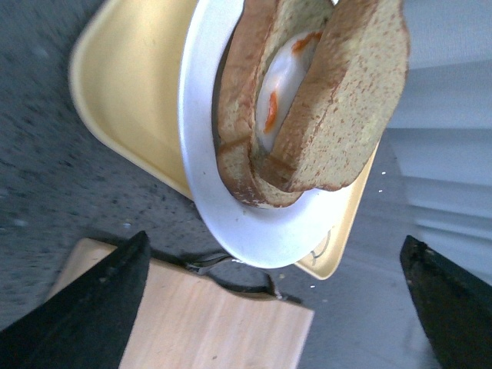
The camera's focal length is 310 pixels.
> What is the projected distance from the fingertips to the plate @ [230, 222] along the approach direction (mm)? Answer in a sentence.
Counting only the direction the gripper points, the plate @ [230, 222] is ahead of the jaw tips by 62 millimeters.
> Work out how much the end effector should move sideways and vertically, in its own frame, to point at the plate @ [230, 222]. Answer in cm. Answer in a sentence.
In the gripper frame, pointing the fingers straight at the plate @ [230, 222] calls for a shift of 1.9 centimeters left and 3.6 centimeters down.
